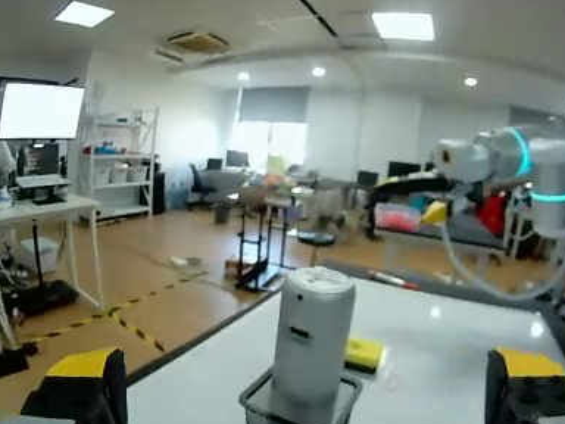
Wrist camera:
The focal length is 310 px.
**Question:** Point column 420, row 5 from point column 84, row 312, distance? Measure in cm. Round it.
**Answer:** 368 centimetres

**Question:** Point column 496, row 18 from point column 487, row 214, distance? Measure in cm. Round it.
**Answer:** 252 centimetres

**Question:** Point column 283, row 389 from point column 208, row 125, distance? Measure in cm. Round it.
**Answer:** 599 centimetres

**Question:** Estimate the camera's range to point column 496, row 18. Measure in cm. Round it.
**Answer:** 196 centimetres

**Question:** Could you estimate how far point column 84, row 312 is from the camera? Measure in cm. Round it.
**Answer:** 173 centimetres

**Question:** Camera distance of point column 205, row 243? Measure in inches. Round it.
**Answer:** 143 inches

